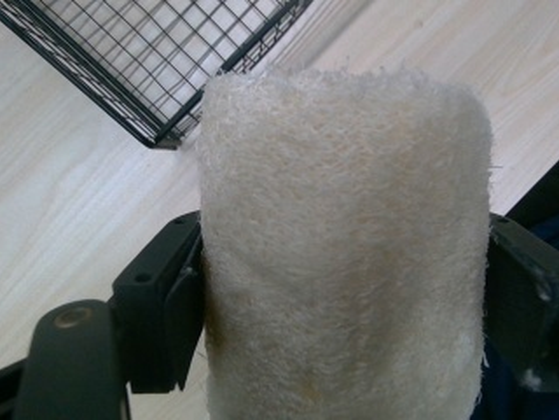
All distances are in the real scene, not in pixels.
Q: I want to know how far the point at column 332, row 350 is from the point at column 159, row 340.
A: 1.2 in
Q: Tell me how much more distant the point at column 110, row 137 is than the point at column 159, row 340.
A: 6.9 in
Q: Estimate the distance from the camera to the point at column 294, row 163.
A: 2.6 in
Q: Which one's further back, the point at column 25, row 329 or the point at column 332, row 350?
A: the point at column 25, row 329
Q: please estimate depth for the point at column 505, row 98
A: 10.6 in
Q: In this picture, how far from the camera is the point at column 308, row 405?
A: 2.9 in
